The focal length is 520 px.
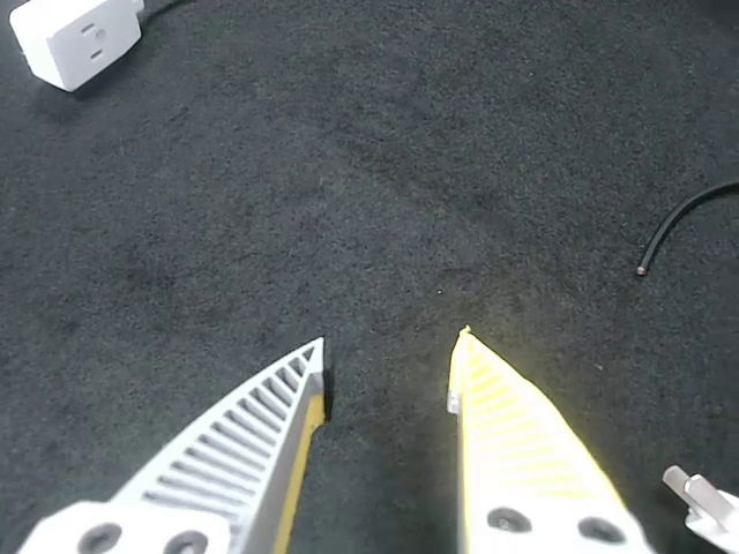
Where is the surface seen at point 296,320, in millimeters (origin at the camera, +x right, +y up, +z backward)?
(-21, -17, -178)

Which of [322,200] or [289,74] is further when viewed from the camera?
[289,74]

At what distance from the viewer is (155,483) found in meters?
0.085

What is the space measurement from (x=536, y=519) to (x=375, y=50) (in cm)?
21.9

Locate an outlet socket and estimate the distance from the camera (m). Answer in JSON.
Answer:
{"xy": [75, 39], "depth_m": 0.201}

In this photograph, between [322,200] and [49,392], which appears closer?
[49,392]

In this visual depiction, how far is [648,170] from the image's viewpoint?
0.713 ft

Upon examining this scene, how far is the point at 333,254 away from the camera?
19.2 centimetres

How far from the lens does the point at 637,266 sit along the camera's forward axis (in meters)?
0.195

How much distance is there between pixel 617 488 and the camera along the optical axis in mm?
158

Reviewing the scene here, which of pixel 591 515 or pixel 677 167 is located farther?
pixel 677 167

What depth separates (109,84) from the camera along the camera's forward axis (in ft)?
0.737

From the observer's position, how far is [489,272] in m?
0.191

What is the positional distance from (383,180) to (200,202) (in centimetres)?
7.1

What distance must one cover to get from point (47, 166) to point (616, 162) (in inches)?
8.93

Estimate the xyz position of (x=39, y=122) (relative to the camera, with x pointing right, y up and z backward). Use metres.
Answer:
(-0.128, 0.060, -0.212)

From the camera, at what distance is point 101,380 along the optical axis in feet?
0.542

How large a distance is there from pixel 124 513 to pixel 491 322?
13.4 cm
